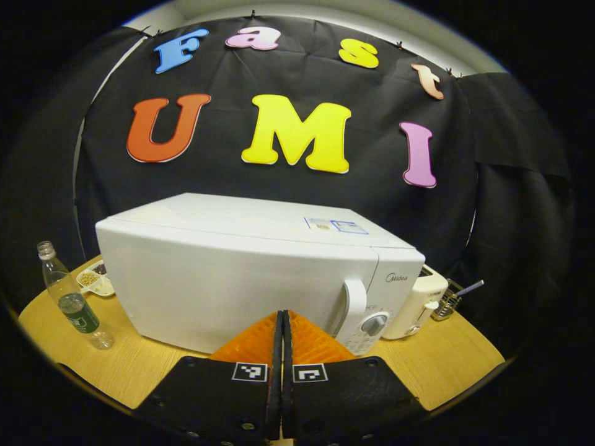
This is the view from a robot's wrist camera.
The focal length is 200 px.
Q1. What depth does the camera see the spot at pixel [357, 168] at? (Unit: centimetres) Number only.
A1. 62.5

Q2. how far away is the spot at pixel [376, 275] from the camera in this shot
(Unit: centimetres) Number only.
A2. 18.5

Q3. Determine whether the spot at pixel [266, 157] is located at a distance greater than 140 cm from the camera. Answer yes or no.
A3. No.

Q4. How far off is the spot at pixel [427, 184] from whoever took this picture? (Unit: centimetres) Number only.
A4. 63.1

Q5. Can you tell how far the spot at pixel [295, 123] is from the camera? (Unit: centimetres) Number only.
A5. 57.2

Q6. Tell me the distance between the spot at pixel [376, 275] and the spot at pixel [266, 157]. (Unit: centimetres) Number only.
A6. 52.3

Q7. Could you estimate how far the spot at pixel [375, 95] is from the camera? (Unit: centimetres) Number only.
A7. 57.9

